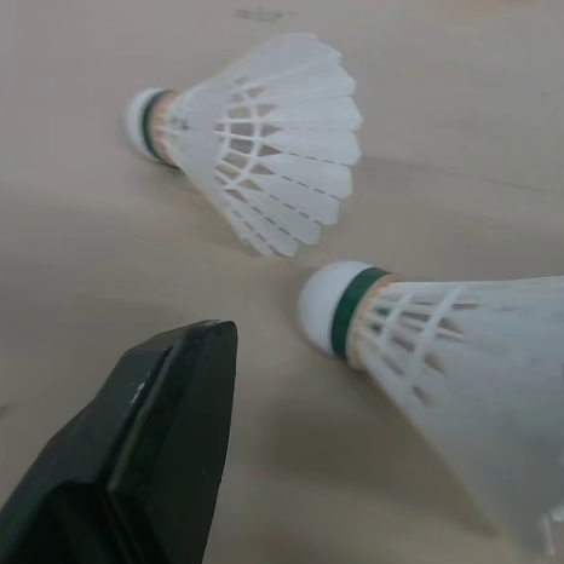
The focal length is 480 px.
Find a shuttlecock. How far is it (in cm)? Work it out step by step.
Location: (263, 138)
Endpoints: (204, 194), (330, 49)
Apparent size = √((330 − 204)² + (194 − 49)²) = 192 px
Physical size ≈ 6.2 cm
Depth = focal length × physical size / apparent size = 480 × 6.2 / 192 = 15.5 cm
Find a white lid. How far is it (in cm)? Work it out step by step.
Location: (324, 289)
Endpoints: (310, 340), (343, 262)
Apparent size = √((343 − 310)² + (340 − 262)²) = 85 px
Physical size ≈ 2.1 cm
Depth = focal length × physical size / apparent size = 480 × 2.1 / 85 = 11.9 cm
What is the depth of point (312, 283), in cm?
11.9
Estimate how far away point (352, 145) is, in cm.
16.3
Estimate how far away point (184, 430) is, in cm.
6.7
